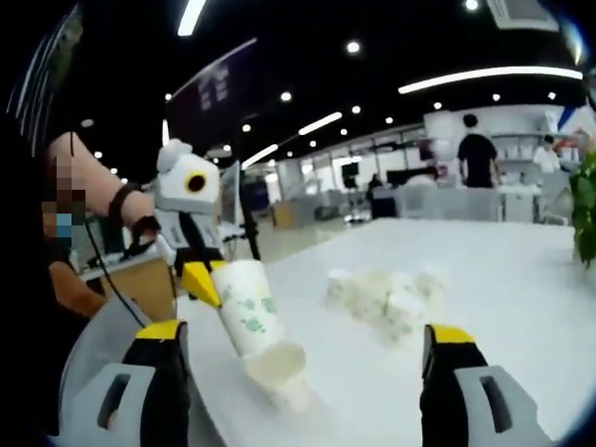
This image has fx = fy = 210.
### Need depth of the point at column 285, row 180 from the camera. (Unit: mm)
around 5472 mm

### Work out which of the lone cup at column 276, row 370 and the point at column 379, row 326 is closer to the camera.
the lone cup at column 276, row 370

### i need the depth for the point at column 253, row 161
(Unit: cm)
around 546.3 cm

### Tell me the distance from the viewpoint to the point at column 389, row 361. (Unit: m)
around 0.235 m

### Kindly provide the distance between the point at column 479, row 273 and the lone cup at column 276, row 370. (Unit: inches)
around 20.2 in

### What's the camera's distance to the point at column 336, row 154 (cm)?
around 530.1 cm

